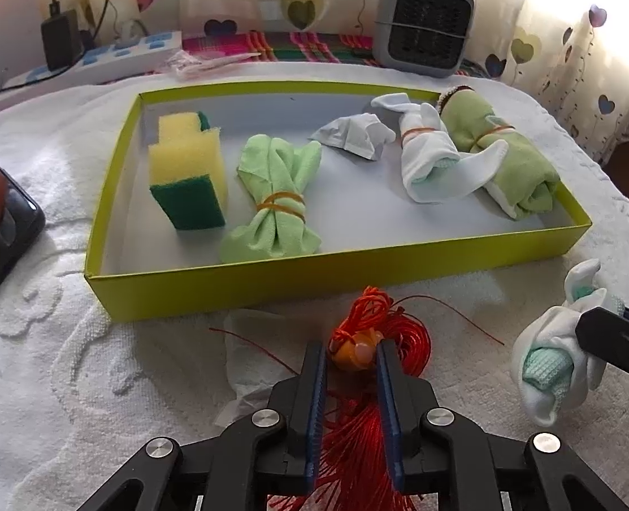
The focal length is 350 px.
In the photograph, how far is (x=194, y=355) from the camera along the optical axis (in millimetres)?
136

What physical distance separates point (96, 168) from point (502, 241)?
0.245m

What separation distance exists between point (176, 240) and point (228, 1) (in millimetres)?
384

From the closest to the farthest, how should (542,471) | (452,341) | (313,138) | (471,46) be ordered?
1. (542,471)
2. (452,341)
3. (313,138)
4. (471,46)

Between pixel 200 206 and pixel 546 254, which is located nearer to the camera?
pixel 200 206

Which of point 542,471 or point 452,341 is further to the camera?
point 452,341

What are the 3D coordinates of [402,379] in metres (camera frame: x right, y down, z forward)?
(0.024, 0.035, 0.091)

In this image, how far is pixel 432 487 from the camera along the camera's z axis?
0.205ft

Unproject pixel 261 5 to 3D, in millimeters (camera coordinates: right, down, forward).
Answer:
(-81, -344, 388)

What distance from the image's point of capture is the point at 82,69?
0.915 feet

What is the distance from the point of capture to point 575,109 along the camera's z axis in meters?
0.651

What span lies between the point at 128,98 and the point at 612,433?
42.3 centimetres

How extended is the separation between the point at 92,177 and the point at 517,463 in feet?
0.812

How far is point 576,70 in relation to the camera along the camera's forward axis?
1.927 feet

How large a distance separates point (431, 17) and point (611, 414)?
16.44 inches

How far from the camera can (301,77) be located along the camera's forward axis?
316 millimetres

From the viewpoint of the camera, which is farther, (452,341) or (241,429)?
(452,341)

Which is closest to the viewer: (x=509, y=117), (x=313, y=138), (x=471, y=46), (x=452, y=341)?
(x=452, y=341)

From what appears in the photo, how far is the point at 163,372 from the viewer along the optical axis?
0.426ft

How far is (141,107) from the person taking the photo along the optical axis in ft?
0.641

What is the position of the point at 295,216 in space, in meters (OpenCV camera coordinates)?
(-0.009, -0.018, 0.161)

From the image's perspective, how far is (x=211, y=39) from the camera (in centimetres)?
39.1

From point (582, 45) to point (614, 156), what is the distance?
33.5cm
